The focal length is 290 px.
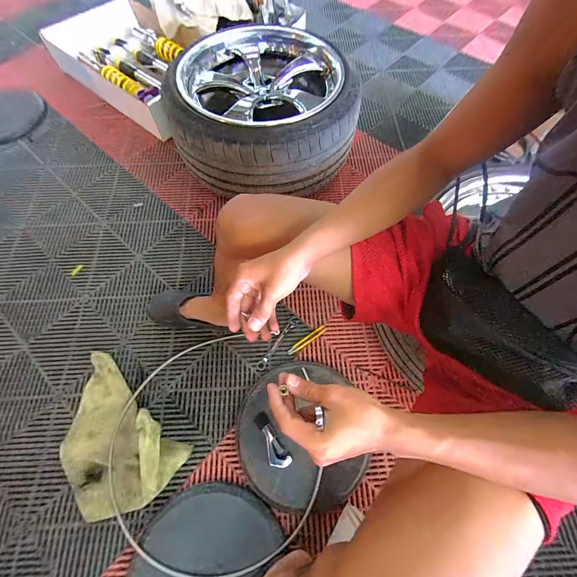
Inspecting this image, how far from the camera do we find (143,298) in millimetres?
883

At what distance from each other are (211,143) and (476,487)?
910 mm

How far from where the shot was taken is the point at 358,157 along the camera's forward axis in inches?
44.49

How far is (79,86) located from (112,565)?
5.427ft

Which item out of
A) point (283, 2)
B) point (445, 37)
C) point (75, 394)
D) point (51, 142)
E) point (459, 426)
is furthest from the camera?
point (445, 37)

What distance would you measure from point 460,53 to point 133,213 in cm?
167.9

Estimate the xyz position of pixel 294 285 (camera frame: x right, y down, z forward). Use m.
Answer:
(0.008, -0.004, 0.359)

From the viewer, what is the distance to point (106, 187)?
1062 millimetres

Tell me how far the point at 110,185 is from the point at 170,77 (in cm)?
43.9

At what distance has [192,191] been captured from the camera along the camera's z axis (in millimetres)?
1030

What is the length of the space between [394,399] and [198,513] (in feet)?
1.791

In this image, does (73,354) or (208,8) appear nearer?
(73,354)

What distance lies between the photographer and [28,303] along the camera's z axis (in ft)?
2.892

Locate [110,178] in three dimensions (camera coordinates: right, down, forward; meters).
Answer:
(-0.670, -0.415, 1.079)

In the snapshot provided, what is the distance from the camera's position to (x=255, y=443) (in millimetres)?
710

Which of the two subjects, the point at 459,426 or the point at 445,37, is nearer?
the point at 459,426

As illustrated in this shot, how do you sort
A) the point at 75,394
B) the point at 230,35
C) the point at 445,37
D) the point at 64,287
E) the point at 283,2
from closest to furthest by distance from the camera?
the point at 75,394 < the point at 64,287 < the point at 230,35 < the point at 283,2 < the point at 445,37

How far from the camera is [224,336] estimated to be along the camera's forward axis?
0.824m

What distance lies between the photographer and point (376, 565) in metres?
0.266

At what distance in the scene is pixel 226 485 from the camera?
68.3cm

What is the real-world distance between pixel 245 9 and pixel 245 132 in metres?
1.005

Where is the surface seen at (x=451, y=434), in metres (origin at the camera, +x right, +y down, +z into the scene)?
(0.155, 0.140, 0.272)
